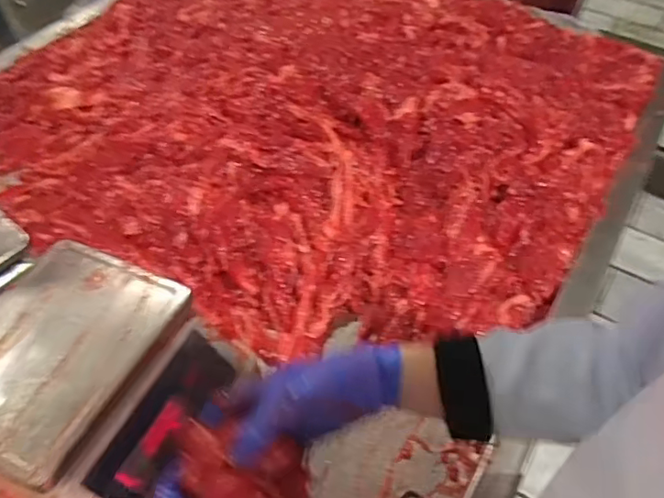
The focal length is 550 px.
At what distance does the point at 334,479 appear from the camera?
57.4cm

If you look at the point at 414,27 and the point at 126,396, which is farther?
the point at 414,27

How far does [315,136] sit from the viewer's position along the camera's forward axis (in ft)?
2.555

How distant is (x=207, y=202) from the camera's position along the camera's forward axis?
28.32 inches

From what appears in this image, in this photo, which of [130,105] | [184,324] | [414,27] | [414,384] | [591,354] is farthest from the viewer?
[414,27]

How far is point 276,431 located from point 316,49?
0.626 metres

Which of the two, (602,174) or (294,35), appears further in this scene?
(294,35)

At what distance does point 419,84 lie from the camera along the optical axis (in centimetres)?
82.6

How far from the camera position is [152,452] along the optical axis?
1.701 feet

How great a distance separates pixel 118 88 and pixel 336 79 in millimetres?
375

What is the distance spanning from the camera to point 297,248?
70.7cm

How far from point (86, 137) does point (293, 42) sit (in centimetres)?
36.0

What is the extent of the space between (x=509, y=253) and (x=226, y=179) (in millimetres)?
385

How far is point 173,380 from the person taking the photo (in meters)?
0.522

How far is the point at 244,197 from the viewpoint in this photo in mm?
737

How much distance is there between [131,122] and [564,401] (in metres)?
0.695

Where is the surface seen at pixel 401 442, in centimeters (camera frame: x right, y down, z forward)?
(7.2, 20.3, 59.0)

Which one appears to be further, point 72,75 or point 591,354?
point 72,75

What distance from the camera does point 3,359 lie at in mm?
496

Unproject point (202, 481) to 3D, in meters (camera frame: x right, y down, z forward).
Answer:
(-0.101, 0.179, 0.432)

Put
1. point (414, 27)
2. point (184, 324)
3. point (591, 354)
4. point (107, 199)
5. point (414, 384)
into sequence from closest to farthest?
1. point (591, 354)
2. point (414, 384)
3. point (184, 324)
4. point (107, 199)
5. point (414, 27)

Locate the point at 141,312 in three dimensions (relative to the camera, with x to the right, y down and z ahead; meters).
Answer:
(-0.182, 0.059, 0.527)

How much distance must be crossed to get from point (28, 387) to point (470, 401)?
0.379 meters
